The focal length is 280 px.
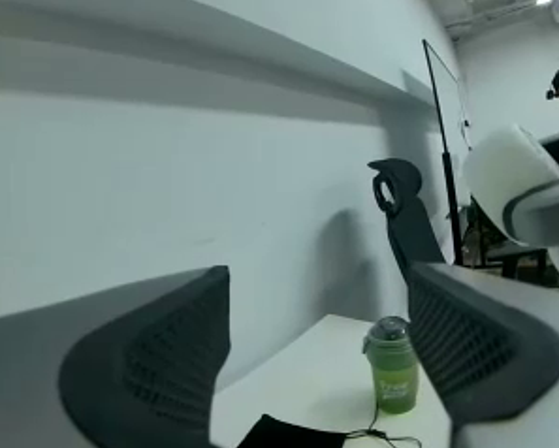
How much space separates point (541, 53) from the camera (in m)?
2.576

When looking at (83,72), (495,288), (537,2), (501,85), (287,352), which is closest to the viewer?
(495,288)

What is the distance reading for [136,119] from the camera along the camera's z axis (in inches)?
19.20

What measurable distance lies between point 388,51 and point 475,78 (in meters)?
3.629

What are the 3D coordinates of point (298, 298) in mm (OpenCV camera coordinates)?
(50, 212, 833)

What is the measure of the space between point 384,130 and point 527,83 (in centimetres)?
368.3

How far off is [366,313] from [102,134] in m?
1.062

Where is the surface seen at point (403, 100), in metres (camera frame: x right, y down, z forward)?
(0.673, -0.641, 1.331)

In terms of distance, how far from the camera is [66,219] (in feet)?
1.394

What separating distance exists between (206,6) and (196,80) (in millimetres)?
188

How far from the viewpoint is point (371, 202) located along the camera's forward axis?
1.173 m

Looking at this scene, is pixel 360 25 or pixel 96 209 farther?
pixel 360 25

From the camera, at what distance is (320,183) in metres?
0.911

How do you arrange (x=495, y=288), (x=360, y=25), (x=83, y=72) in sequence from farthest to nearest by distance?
(x=360, y=25)
(x=83, y=72)
(x=495, y=288)

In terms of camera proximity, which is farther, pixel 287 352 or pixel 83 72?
pixel 287 352

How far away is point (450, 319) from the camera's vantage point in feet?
0.240

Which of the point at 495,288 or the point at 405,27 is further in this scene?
the point at 405,27

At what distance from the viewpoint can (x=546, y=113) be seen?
2.775 m

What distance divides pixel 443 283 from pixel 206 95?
63.1 centimetres

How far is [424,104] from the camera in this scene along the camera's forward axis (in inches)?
58.12

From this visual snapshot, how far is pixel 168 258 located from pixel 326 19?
2.441ft

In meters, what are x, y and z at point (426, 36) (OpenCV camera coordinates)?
(1.191, -1.463, 1.747)

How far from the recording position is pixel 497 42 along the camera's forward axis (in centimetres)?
291.7
